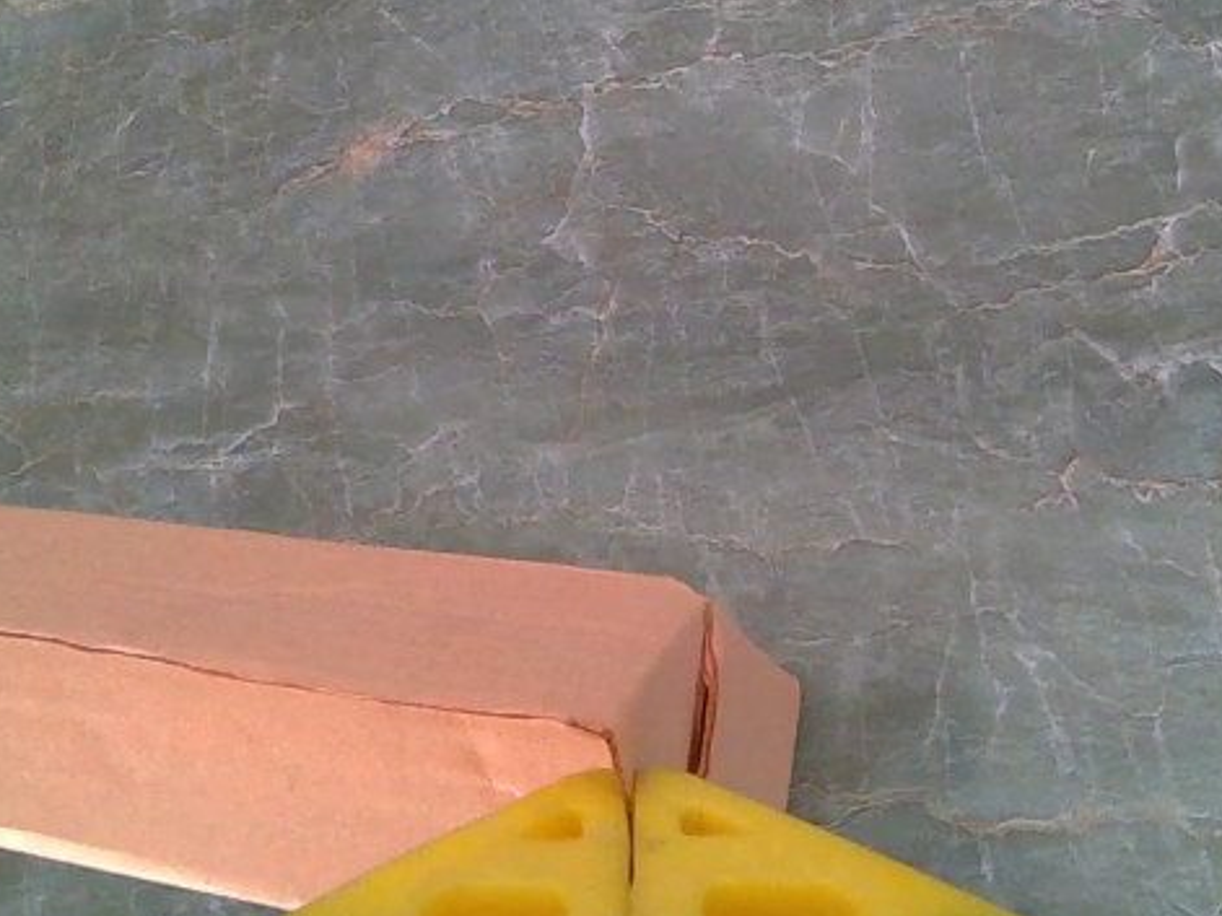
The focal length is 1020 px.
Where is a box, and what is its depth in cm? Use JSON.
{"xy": [250, 717], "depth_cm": 11.3}
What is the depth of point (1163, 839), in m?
0.187
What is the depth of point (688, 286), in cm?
23.9
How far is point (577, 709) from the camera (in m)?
0.101
